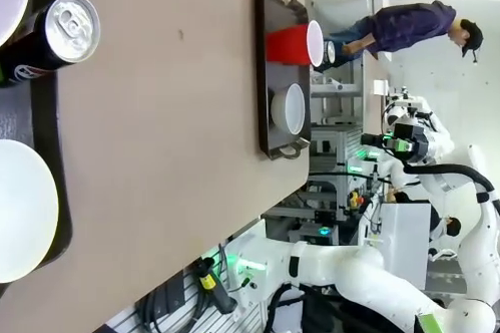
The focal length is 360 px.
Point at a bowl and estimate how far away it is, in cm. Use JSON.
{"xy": [287, 106], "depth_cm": 75.8}
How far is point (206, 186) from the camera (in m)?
0.59
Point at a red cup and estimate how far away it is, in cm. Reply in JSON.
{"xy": [298, 44], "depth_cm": 72.9}
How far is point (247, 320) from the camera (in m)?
1.09
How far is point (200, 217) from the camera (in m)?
0.58
